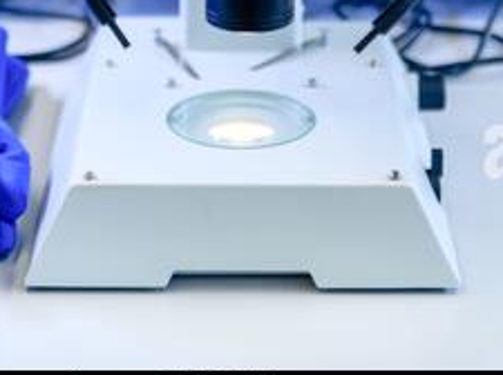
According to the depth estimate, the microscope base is 1.49 meters from the camera.
